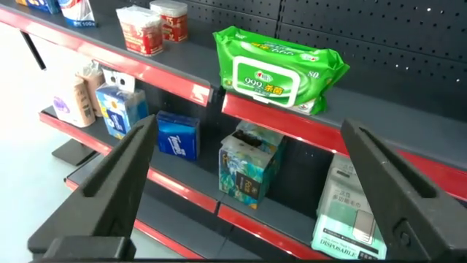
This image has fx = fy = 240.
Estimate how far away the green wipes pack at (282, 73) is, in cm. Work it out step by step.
True size: about 19.3 cm
Edge pixels: (218, 58), (333, 85)
Apparent size = sqrt((333 - 218)^2 + (85 - 58)^2) = 118 px
Distance = focal length * true size / apparent size = 240 * 19.3 / 118 = 39.3 cm
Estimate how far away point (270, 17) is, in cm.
64.0
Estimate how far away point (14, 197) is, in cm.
169.4
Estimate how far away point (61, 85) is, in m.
0.946
